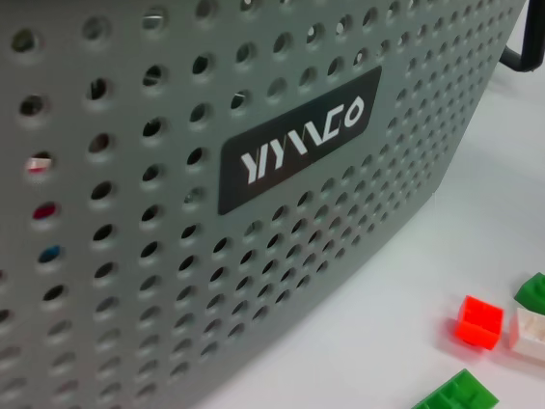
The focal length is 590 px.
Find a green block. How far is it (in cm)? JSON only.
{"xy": [541, 293], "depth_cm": 25.8}
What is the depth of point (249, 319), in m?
0.177
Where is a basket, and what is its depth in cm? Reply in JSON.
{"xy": [230, 119], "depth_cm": 12.0}
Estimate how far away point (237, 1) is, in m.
0.103
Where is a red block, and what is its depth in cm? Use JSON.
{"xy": [478, 327], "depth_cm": 23.1}
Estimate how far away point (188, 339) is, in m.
0.156
